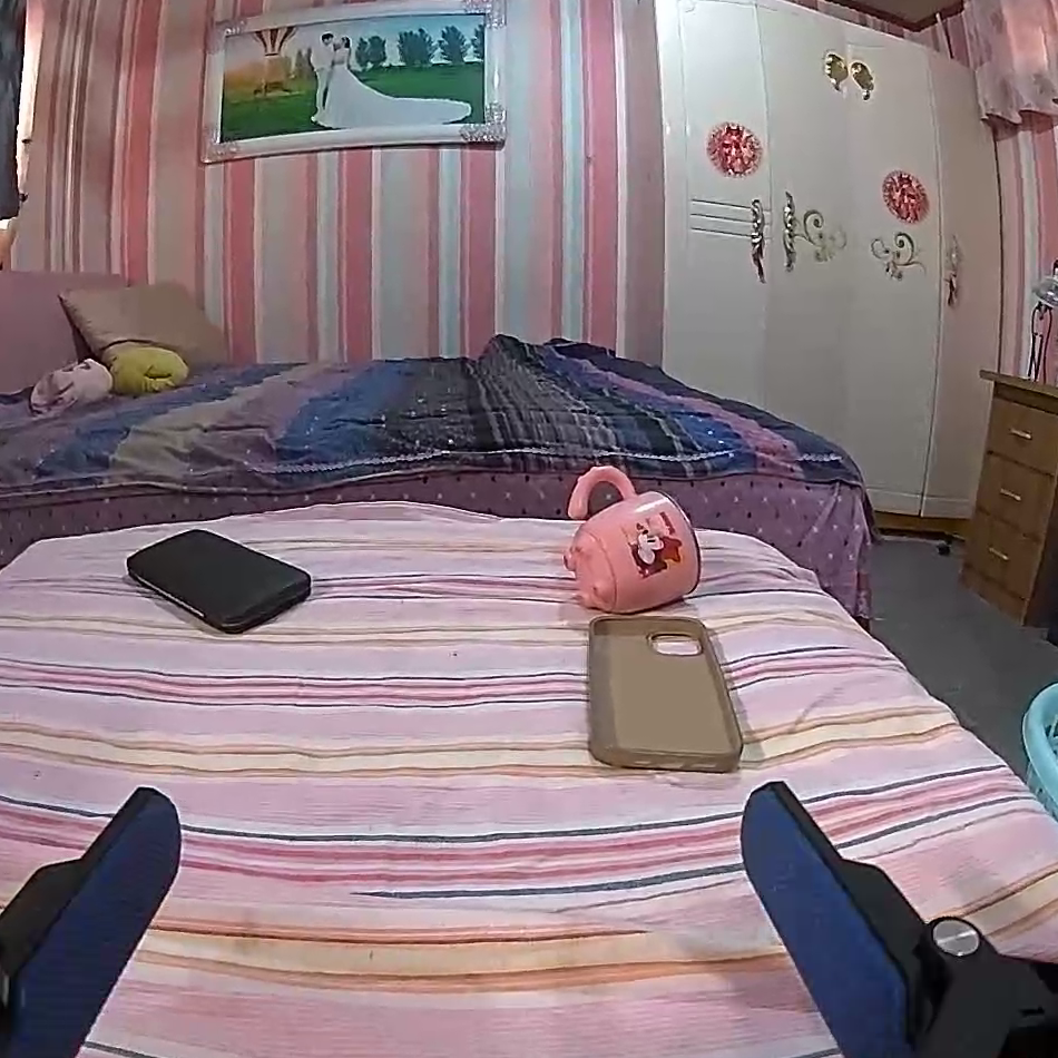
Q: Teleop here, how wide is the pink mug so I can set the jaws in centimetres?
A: 9
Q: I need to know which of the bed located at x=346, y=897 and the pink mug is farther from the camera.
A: pink mug
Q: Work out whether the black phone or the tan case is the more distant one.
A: black phone
